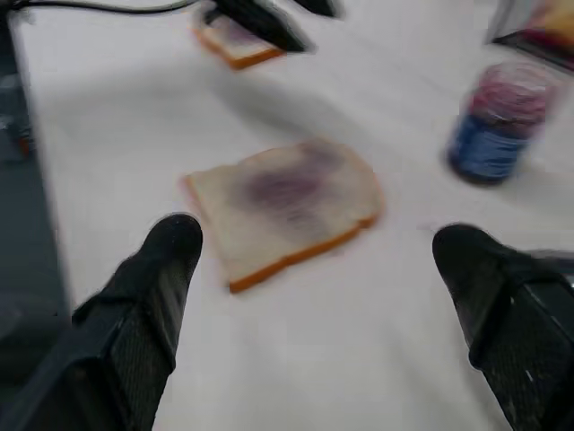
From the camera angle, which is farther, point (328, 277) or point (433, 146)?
point (433, 146)

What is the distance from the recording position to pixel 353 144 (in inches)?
12.61

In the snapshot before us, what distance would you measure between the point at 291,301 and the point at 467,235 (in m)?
0.142

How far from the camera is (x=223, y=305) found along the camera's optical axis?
21.4cm

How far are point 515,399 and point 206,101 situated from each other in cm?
35.0

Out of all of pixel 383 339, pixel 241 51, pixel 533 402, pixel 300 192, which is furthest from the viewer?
pixel 241 51

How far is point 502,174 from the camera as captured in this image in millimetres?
274

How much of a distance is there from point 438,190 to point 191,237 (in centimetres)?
24.1

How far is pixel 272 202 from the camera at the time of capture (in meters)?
0.256

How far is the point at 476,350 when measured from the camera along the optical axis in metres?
0.080

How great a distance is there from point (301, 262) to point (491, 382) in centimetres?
16.3

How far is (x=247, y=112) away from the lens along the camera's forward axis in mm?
348

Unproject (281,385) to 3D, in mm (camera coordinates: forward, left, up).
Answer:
(184, 1, -88)

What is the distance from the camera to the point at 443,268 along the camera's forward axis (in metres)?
0.099

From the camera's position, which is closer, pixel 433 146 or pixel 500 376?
pixel 500 376

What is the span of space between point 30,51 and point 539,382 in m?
0.553

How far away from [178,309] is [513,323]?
73mm

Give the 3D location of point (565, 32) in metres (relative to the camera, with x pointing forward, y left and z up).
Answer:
(0.414, -0.336, 0.219)

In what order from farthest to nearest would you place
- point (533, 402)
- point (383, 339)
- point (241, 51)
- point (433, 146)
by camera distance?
point (241, 51) > point (433, 146) > point (383, 339) > point (533, 402)

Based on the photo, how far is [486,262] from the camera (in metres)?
0.078

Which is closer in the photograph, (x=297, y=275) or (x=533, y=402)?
(x=533, y=402)

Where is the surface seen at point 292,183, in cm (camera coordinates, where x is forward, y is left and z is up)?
(26.9, -0.8, 2.5)

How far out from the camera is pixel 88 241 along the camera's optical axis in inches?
9.72
